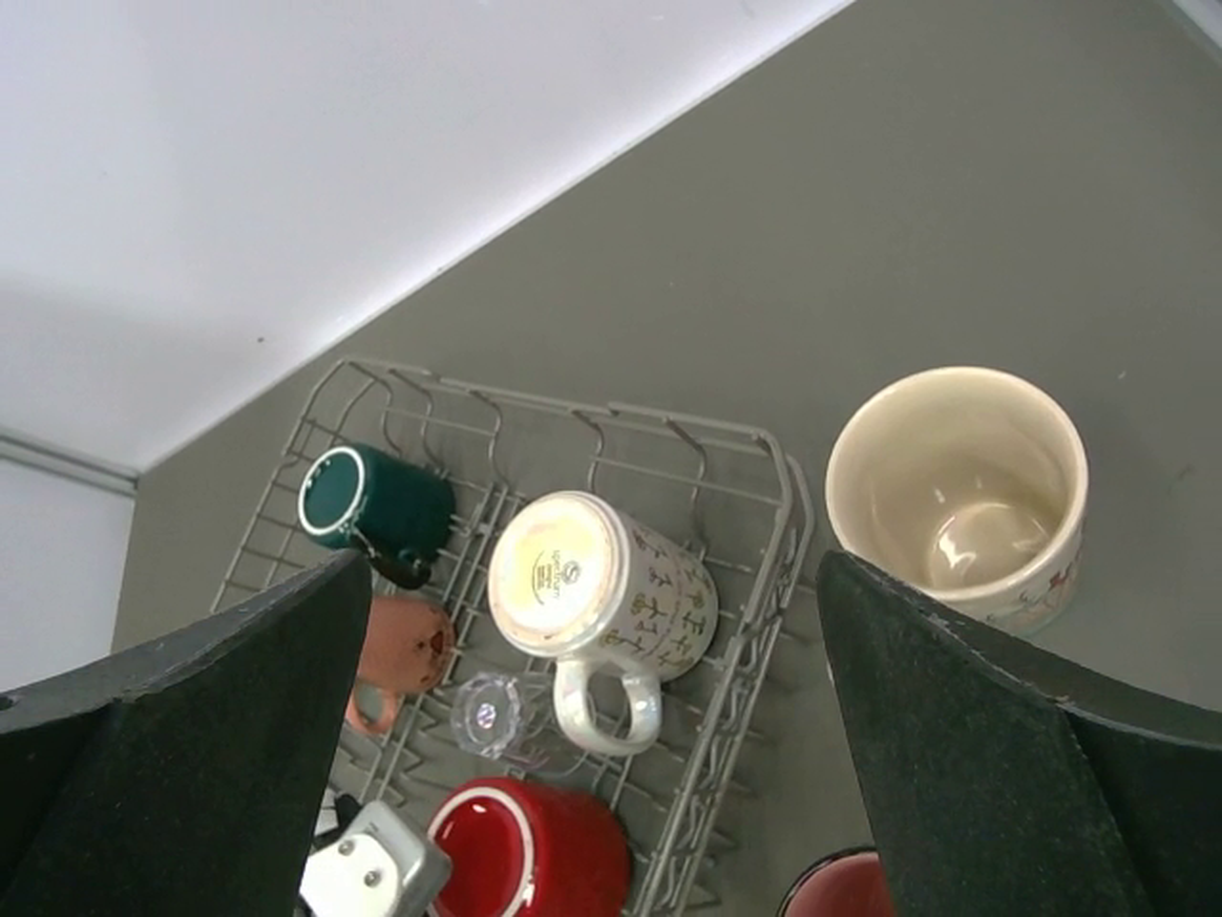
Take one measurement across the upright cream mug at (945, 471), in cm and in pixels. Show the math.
True span ≈ 9.4 cm
Edges: (847, 421), (1080, 541)
Span in the image = sqrt((1080 - 847)^2 + (541 - 421)^2) = 262 px
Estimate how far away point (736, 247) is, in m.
0.558
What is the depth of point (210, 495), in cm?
84.7
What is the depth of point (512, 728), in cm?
42.2
